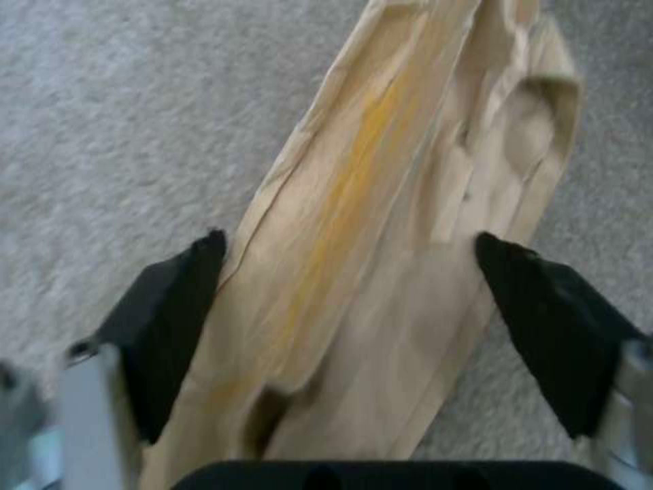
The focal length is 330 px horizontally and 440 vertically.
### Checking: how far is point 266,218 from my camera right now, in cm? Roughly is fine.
15 cm

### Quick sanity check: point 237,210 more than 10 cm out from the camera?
yes

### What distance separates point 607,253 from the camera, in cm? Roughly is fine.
15 cm

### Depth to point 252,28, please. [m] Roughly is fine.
0.18 m

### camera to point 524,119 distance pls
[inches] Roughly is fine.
6 in

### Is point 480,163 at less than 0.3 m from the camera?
yes

